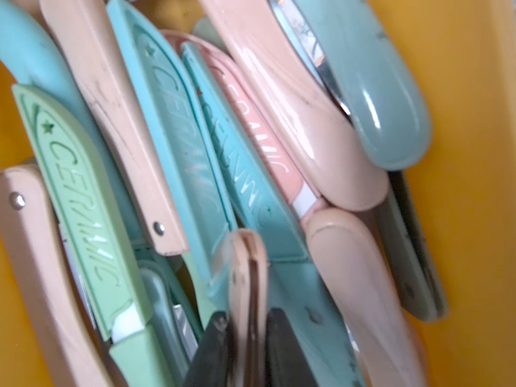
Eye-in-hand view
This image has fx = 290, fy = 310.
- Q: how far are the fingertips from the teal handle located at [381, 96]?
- 3.3 in
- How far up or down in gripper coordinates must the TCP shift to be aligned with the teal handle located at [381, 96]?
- up by 2.5 in
